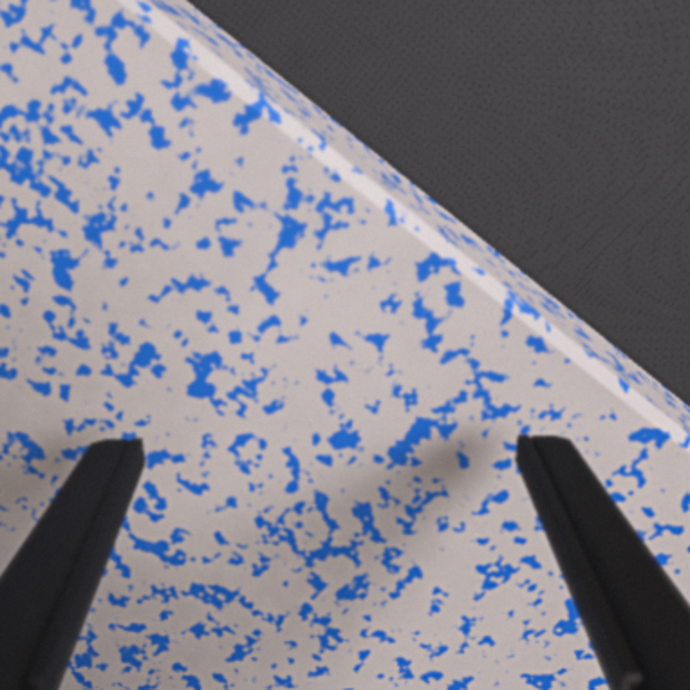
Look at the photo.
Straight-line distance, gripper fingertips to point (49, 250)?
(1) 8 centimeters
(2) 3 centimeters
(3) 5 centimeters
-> 3
